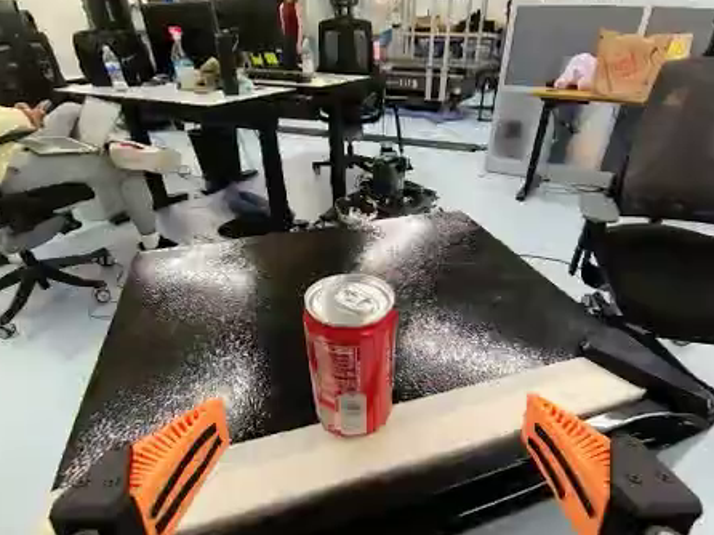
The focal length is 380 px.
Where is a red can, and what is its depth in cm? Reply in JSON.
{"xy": [352, 364], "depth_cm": 22.3}
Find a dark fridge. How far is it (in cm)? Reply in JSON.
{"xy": [194, 333], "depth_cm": 35.3}
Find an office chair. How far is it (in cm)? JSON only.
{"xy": [706, 180], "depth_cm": 115.4}
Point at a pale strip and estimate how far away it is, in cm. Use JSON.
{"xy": [450, 428], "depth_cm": 27.4}
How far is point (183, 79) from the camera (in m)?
1.755
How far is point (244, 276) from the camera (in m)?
0.435
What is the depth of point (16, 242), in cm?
153.5
